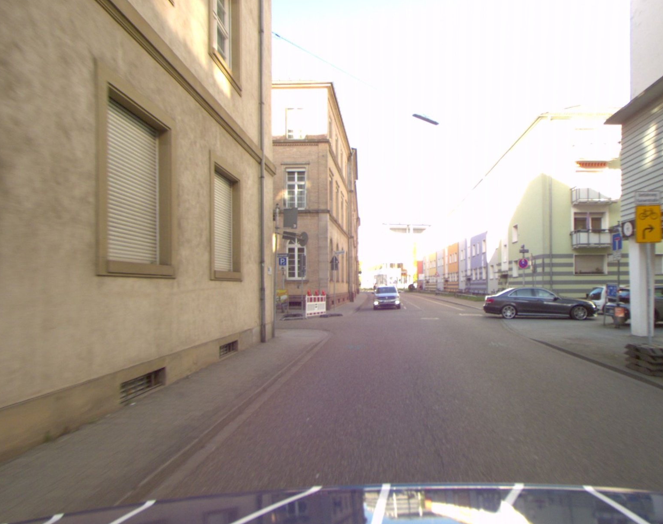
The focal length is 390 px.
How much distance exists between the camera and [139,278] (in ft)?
18.1

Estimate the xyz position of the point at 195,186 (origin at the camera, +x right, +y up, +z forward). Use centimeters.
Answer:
(-226, 127, 726)

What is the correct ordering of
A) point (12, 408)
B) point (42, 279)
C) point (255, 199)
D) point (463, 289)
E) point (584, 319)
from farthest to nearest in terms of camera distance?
point (463, 289)
point (584, 319)
point (255, 199)
point (42, 279)
point (12, 408)

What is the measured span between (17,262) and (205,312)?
3.71 meters

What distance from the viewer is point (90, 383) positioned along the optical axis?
183 inches

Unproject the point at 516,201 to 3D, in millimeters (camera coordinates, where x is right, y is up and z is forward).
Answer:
(14812, 4771, 29632)

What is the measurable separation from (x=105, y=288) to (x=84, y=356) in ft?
2.59

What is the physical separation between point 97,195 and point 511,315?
51.9ft

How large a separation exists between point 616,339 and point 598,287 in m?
15.4

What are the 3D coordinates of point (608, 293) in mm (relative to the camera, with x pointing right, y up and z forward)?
(10018, -1123, 12819)

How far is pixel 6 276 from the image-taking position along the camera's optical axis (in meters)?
3.81

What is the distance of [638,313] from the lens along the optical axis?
390 inches

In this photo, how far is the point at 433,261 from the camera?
72195 mm

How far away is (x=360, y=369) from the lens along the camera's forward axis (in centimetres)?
758

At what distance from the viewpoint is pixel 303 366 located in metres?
8.31

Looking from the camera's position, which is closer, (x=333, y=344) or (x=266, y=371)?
(x=266, y=371)

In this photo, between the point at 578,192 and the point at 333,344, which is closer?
the point at 333,344

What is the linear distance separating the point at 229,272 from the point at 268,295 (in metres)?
2.46

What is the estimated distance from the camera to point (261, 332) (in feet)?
34.0

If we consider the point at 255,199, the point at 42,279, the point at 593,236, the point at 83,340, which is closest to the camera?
the point at 42,279

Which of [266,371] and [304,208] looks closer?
[266,371]

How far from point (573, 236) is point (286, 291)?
18051mm

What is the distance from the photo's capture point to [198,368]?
278 inches
